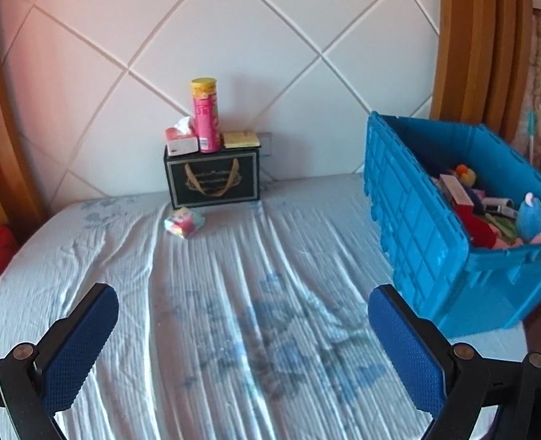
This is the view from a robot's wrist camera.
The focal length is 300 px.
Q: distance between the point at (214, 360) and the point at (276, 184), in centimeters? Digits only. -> 66.1
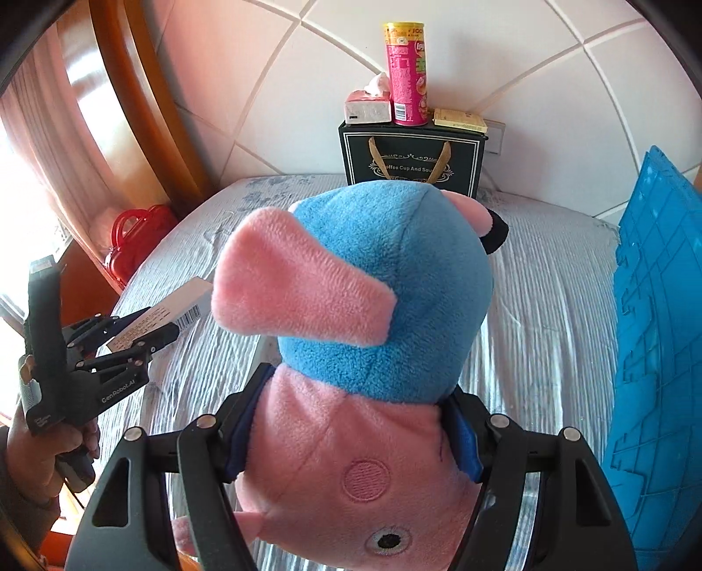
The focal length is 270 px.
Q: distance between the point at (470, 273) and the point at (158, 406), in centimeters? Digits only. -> 51.7
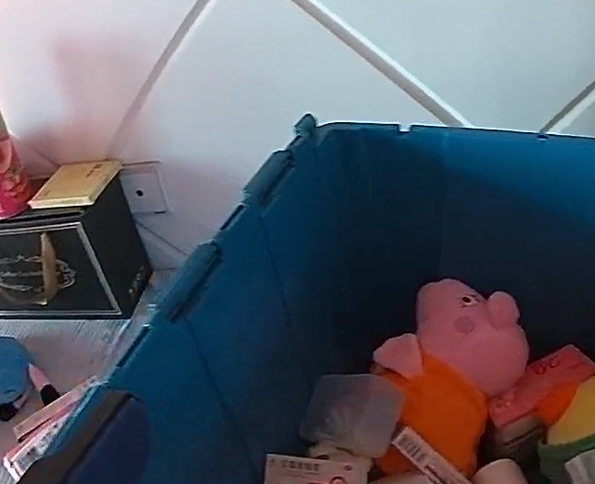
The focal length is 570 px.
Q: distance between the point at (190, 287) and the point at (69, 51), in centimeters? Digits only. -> 51.6
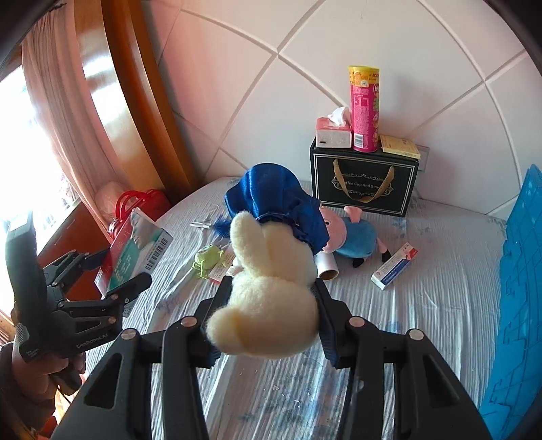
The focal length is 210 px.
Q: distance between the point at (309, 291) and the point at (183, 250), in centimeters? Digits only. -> 55.7
